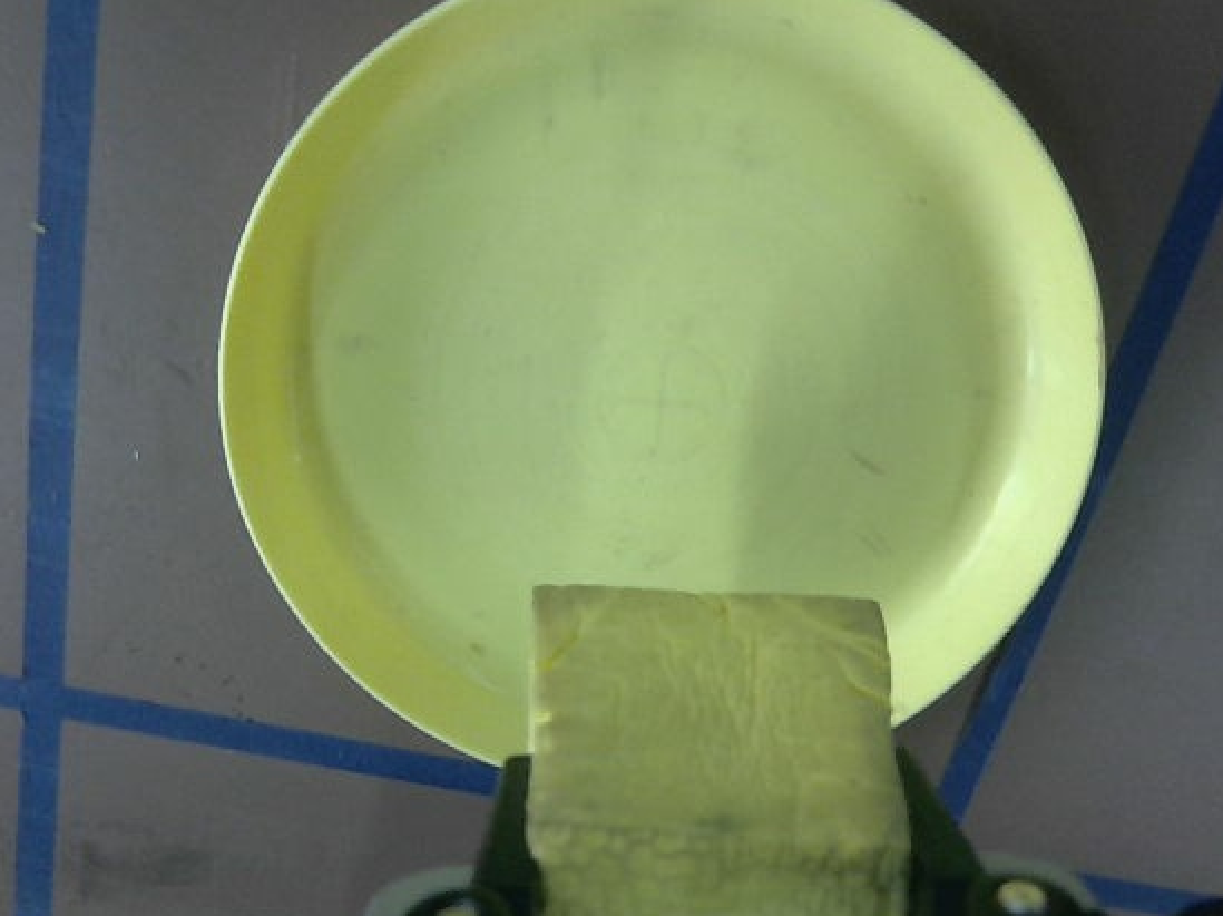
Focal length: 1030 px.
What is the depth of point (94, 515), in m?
0.25
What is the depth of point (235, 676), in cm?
26.4
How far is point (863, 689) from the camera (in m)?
0.15
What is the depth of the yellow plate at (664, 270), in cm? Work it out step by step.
True span ≈ 18.6 cm
Edge pixels: (221, 390), (1094, 298)
Span in the image = √((1094 − 221)² + (390 − 298)²) = 878 px
Depth = focal length × true span / span in the image = 1030 × 18.6 / 878 = 21.8 cm
